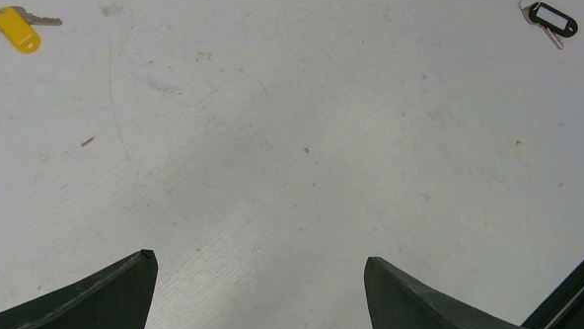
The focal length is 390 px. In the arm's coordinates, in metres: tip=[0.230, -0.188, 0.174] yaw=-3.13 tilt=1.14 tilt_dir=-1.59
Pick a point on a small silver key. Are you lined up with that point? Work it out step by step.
Small silver key: at (35, 21)
Going straight down, the gripper lands at: (256, 291)
Gap right in the picture ≈ -0.204 m
Gap up in the picture ≈ 0.235 m
Picture right, in the arm's axes = (cos(yaw), sin(yaw)) = (cos(-3.13), sin(-3.13)) = (-1.000, -0.012)
Picture up, in the arm's axes = (-sin(yaw), cos(yaw)) = (0.012, -1.000)
Move = gap right × picture right + gap up × picture up = -0.204 × (-1.000, -0.012) + 0.235 × (0.012, -1.000) = (0.207, -0.233) m
Target = tip + move = (0.230, -0.188) + (0.207, -0.233) = (0.437, -0.421) m
Length of the move = √(0.207² + (-0.233)²) = 0.312 m
Lined up (within 0.02 m)? 0.312 ≥ 0.02, so no
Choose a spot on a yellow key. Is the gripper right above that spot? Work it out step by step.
Yellow key: at (9, 21)
Going straight down, the gripper lands at: (256, 291)
Gap right in the picture ≈ -0.223 m
Gap up in the picture ≈ 0.232 m
Picture right, in the arm's axes = (cos(yaw), sin(yaw)) = (cos(-3.13), sin(-3.13)) = (-1.000, -0.012)
Picture up, in the arm's axes = (-sin(yaw), cos(yaw)) = (0.012, -1.000)
Move = gap right × picture right + gap up × picture up = -0.223 × (-1.000, -0.012) + 0.232 × (0.012, -1.000) = (0.226, -0.229) m
Target = tip + move = (0.230, -0.188) + (0.226, -0.229) = (0.456, -0.417) m
Length of the move = √(0.226² + (-0.229)²) = 0.322 m
Lined up (within 0.02 m)? 0.322 ≥ 0.02, so no
